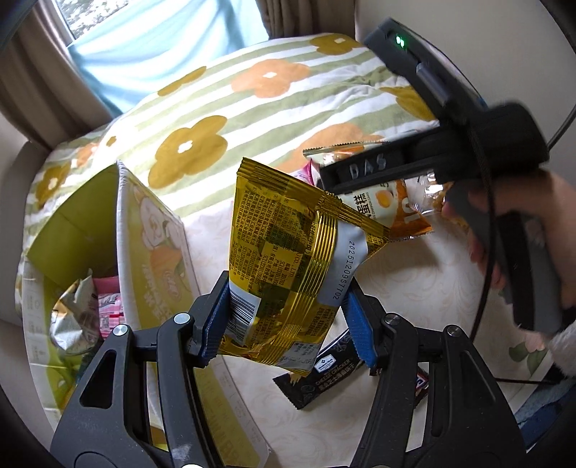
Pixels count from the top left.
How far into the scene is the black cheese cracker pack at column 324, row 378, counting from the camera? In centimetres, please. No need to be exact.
16 centimetres
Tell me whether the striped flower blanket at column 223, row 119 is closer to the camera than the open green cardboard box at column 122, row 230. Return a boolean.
false
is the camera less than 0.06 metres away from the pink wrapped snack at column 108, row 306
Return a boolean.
false
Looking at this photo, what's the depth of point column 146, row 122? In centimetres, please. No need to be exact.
72 centimetres
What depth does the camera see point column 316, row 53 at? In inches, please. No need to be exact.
29 inches
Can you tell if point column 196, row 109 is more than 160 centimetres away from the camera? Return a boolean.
false
